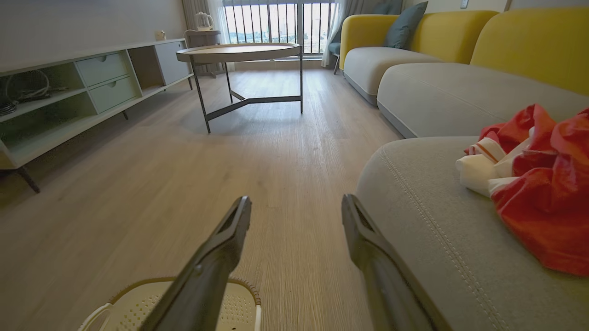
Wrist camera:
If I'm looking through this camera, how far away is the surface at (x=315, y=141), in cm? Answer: 131.6 cm
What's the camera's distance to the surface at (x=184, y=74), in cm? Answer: 226.3 cm
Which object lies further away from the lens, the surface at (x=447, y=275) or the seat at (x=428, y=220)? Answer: The seat at (x=428, y=220)
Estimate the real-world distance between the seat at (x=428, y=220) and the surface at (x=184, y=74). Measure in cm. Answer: 253.8 cm
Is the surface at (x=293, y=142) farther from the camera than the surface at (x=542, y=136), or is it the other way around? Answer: The surface at (x=293, y=142)
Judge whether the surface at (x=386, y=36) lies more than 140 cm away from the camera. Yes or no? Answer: Yes
